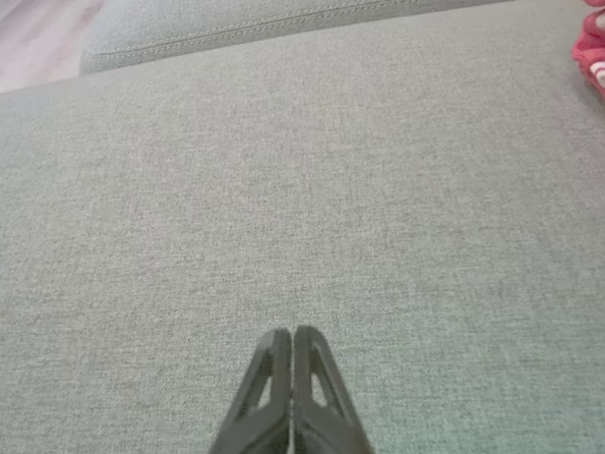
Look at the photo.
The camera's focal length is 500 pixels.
is point column 71, row 227 behind point column 552, row 232 depth-wise
Format: JSON
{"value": true}
Depth check: which is nearer the camera, point column 3, row 438 or point column 71, row 270? Format: JSON
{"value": "point column 3, row 438"}
depth from camera for point column 171, row 310
I need it in cm. Format: JSON
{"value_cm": 18.8}
If I'm looking through this camera, how far away is point column 371, row 215? I need it in cm. Format: JSON
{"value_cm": 21.2}
How far do you reckon point column 71, row 227 is from point column 3, row 438? I need it in cm. Format: JSON
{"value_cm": 10.3}
Distance of point column 371, row 215 relative to point column 171, row 310? I need it in cm. Format: JSON
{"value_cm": 9.0}
